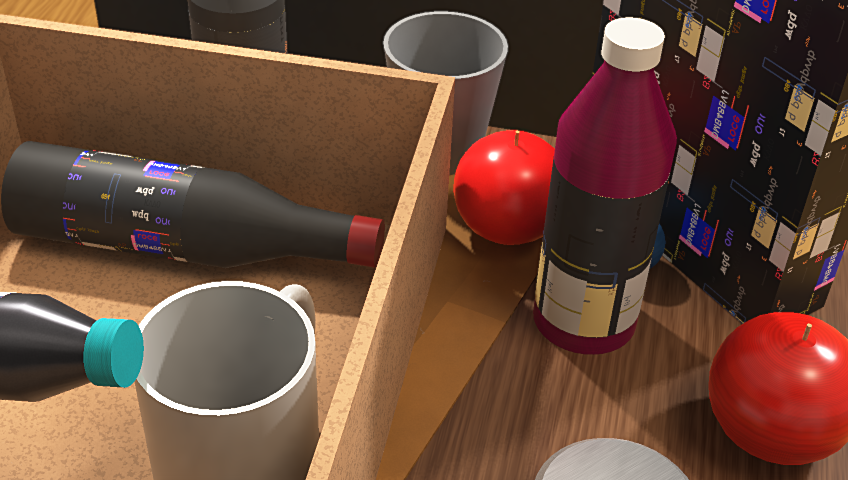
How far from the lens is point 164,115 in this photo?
75.8 centimetres

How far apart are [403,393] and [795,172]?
25.0cm

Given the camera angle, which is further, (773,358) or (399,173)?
(399,173)

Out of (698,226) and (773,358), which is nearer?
(773,358)

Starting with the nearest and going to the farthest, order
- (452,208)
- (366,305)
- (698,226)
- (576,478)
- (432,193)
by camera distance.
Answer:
(366,305) → (576,478) → (432,193) → (698,226) → (452,208)

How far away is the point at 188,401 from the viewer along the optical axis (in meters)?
0.62

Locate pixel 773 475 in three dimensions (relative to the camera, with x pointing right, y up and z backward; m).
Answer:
(0.191, -0.129, -0.645)

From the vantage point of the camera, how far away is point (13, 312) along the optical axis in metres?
0.52

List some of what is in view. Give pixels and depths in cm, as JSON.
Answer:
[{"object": "mug", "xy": [230, 370], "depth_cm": 61.7}]

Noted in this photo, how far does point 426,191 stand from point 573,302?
0.11 metres

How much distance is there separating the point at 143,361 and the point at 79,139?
27.6 centimetres

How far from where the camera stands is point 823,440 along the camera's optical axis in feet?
2.00

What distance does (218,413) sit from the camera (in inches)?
20.35

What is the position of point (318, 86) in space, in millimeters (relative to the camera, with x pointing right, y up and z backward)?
(-64, 93, -719)

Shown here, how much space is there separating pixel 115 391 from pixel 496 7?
588 millimetres

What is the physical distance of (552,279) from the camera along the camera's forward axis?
2.250 ft

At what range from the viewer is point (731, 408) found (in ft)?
2.04

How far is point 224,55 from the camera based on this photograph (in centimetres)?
71.8
